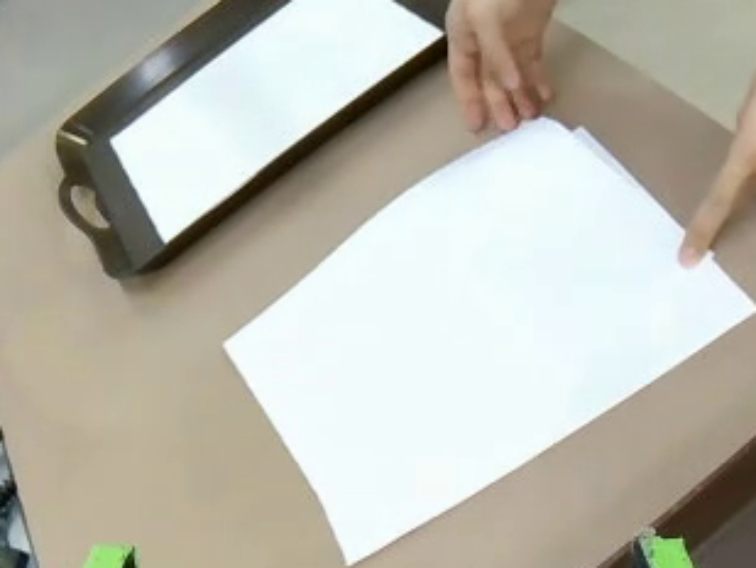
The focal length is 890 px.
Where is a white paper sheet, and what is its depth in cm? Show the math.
Pixel: (515, 297)
Endpoints: (288, 442), (656, 205)
Size in pixels = sqrt((656 - 288)^2 + (442 - 205)^2) = 438 px
Real size: about 29.9 cm
Depth = focal length * real size / size in pixels = 890 * 29.9 / 438 = 60.8 cm
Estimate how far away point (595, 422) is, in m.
0.52
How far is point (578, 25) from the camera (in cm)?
200.3
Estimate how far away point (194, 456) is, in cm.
62.4
